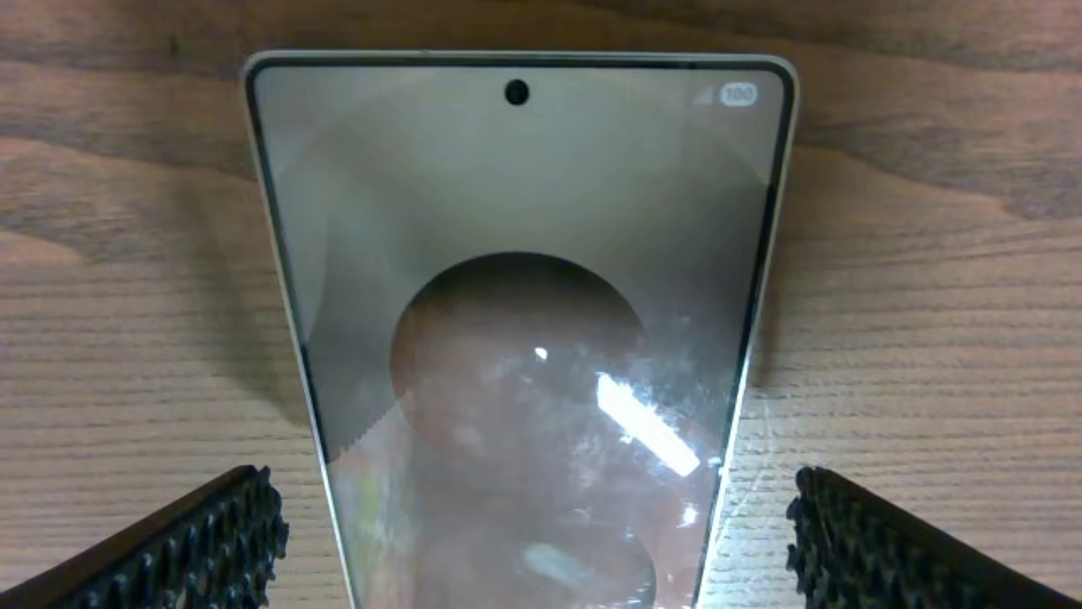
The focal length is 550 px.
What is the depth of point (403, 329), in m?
0.096
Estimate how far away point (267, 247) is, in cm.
9.5
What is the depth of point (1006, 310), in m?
0.101
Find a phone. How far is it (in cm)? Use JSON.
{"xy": [524, 197], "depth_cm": 8.4}
